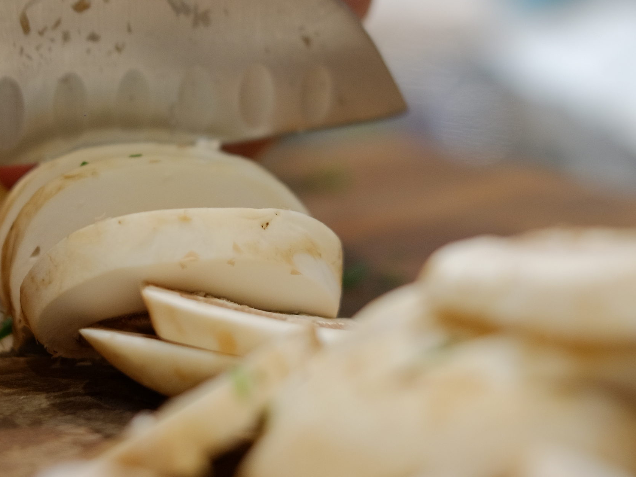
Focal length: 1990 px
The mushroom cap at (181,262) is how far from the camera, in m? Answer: About 0.325 meters
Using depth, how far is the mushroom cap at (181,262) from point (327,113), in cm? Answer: About 6.2 centimeters
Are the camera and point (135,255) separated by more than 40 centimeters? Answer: No
